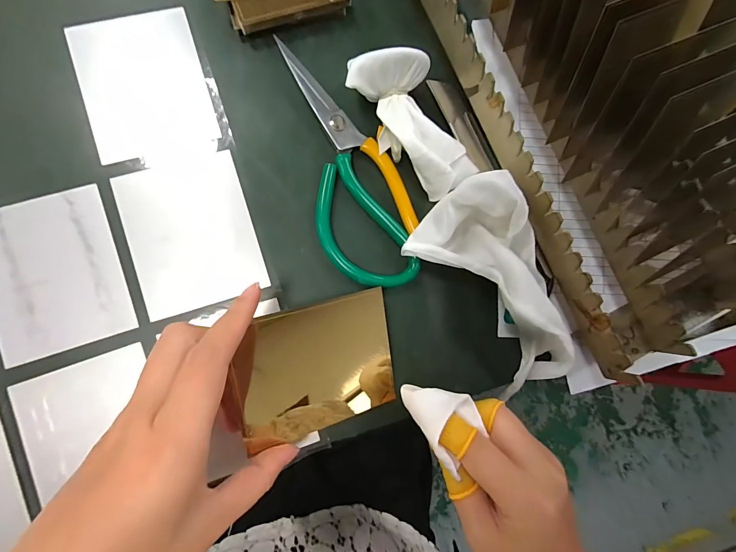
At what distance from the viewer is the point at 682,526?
99.2cm

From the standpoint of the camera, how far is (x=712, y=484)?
99.1cm

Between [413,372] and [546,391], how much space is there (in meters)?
0.91

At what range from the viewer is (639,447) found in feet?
3.26

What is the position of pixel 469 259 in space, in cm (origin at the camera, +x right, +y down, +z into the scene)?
(6.9, -1.1, 23.7)

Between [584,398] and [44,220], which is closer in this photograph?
[44,220]

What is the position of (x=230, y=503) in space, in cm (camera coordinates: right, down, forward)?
(-6.8, 11.2, 17.2)

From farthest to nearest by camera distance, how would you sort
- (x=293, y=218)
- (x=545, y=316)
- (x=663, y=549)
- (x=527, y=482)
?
1. (x=663, y=549)
2. (x=293, y=218)
3. (x=545, y=316)
4. (x=527, y=482)

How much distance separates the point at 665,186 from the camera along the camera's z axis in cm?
18.4

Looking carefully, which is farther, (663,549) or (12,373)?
(663,549)

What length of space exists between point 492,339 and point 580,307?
0.06m

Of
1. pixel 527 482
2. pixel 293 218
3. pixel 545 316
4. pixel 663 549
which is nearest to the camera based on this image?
pixel 527 482

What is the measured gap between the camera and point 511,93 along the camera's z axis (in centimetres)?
27.0

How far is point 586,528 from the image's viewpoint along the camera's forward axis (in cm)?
103.7

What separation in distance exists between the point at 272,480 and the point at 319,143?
0.697 feet

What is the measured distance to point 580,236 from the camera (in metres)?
0.27

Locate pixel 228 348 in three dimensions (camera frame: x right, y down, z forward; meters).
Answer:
(-0.067, 0.035, 0.168)

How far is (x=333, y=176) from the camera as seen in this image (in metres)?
0.24

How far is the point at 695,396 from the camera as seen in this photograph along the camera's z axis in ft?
3.31

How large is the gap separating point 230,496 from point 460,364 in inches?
6.41

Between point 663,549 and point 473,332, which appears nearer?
point 473,332

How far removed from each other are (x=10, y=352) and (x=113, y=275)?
0.246ft

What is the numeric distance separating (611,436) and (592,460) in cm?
9.0
